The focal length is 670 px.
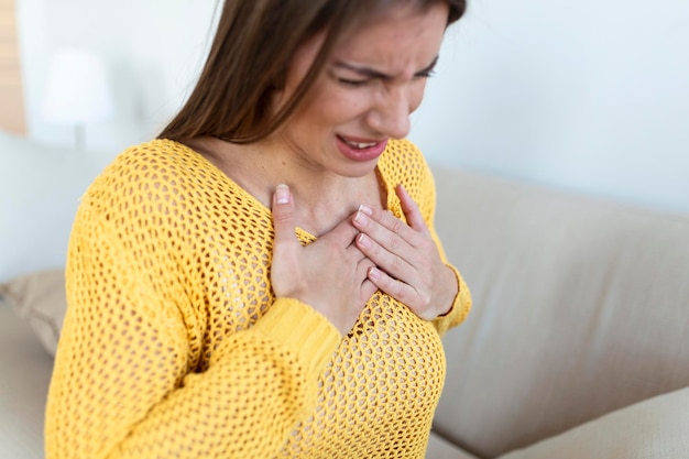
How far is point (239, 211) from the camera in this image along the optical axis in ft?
2.56

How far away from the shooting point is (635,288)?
1.21m

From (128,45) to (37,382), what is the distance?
65.5 inches

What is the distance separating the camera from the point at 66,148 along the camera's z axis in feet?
6.31

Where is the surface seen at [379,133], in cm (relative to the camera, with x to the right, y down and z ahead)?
(4, -11, 75)

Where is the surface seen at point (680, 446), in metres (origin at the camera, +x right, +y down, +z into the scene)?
(0.41, 0.27, 0.82)

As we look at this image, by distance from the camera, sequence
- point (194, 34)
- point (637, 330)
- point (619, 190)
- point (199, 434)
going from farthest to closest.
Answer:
point (194, 34) > point (619, 190) > point (637, 330) > point (199, 434)

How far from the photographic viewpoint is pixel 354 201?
94cm

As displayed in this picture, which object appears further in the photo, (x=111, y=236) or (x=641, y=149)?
(x=641, y=149)

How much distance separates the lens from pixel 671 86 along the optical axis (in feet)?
4.24

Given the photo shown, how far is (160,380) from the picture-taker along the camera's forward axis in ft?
2.23

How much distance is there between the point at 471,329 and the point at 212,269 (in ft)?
2.66

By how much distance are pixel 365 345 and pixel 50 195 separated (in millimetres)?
1307

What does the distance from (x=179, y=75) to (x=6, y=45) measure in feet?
3.66

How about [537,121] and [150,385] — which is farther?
[537,121]

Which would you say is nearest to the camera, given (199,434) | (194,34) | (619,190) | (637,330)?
(199,434)

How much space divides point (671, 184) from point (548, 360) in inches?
17.2

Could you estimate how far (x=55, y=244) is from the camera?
1.82 m

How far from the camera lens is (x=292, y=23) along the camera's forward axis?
668mm

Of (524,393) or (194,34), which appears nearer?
(524,393)

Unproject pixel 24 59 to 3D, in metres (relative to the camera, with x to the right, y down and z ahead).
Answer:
(-1.47, -0.78, 3.06)

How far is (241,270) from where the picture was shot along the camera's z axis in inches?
29.8

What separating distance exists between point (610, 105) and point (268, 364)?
1.01m
